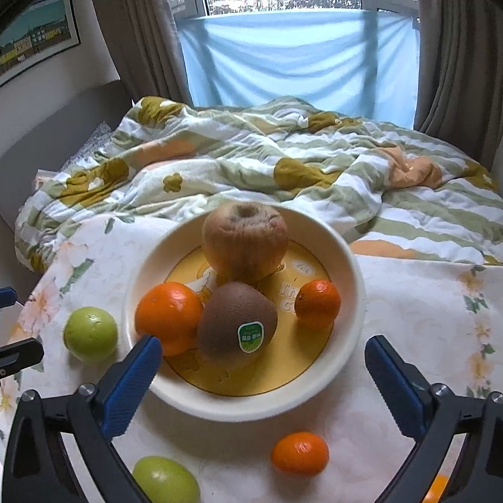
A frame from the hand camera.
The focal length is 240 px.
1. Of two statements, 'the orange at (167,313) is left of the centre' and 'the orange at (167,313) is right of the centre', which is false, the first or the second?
the second
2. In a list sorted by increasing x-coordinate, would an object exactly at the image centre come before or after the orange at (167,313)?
after
